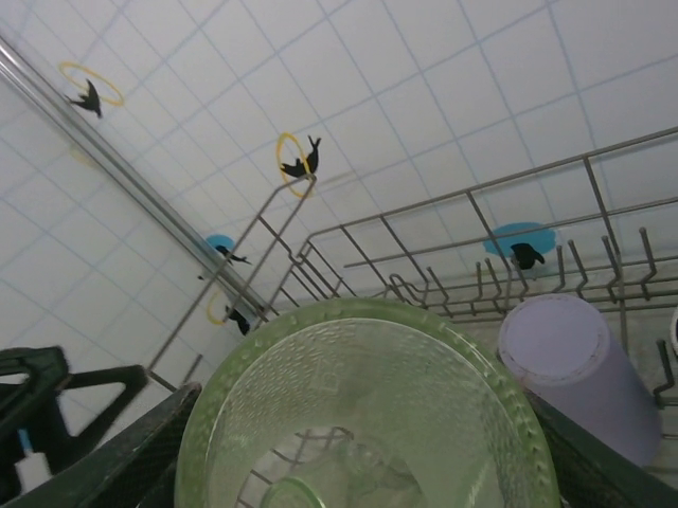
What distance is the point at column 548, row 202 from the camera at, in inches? The depth is 18.7 inches.
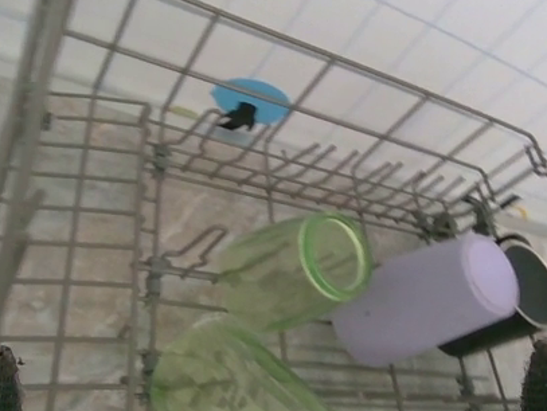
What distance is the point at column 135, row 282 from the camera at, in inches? The depth is 14.7 inches.
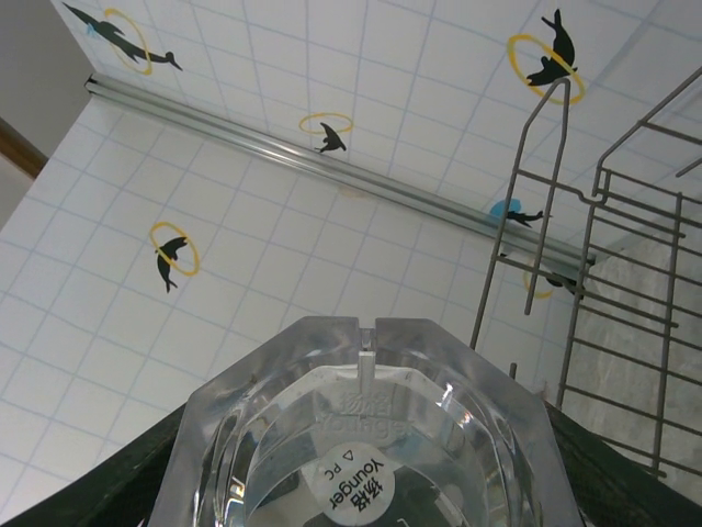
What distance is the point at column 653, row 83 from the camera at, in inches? The depth is 16.6 inches.
